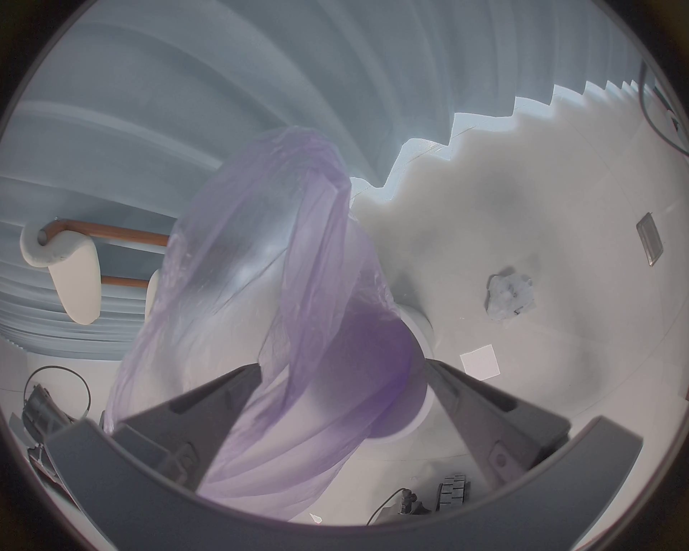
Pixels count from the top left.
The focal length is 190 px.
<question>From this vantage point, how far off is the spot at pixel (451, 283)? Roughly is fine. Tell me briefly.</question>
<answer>The z-distance from the camera to the spot at pixel (451, 283) is 40 centimetres.</answer>
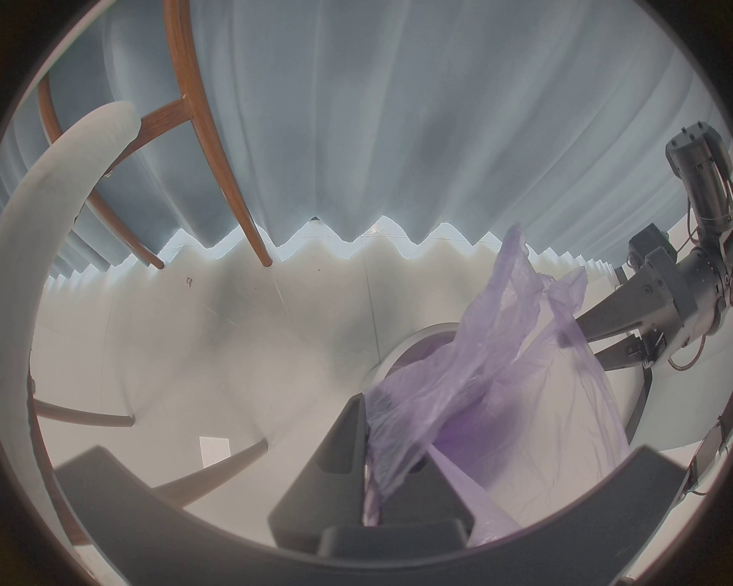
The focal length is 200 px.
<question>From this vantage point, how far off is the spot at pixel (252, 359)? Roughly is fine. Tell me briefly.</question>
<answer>The z-distance from the camera to the spot at pixel (252, 359) is 40 centimetres.</answer>
